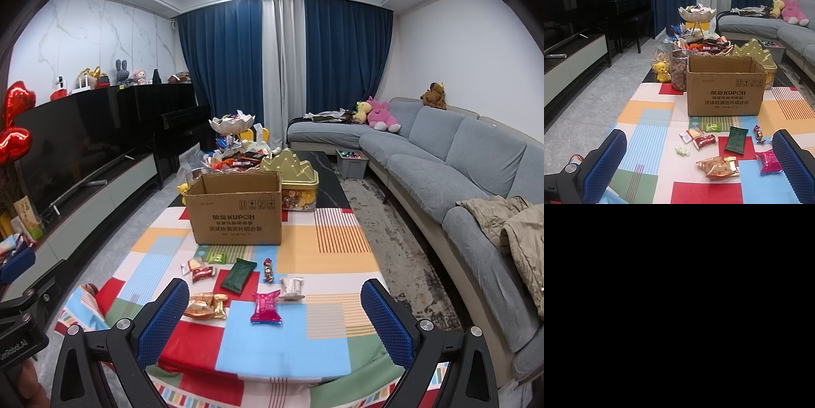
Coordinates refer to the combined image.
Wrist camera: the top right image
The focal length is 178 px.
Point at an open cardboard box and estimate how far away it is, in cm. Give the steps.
Location: (726, 93)
Edges: (686, 86), (765, 86)
Size in pixels = 765 − 686 = 79 px
Real size ≈ 23.4 cm
Distance from the camera = focal length × real size ÷ size in pixels = 178 × 23.4 ÷ 79 = 52.7 cm
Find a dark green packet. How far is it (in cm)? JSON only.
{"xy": [737, 139], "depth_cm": 45.8}
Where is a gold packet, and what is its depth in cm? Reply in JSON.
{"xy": [718, 168], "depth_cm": 34.6}
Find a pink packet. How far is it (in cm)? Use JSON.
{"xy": [769, 162], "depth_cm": 36.5}
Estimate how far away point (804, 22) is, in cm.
211.3
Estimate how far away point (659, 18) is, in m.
2.775
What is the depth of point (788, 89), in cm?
71.3
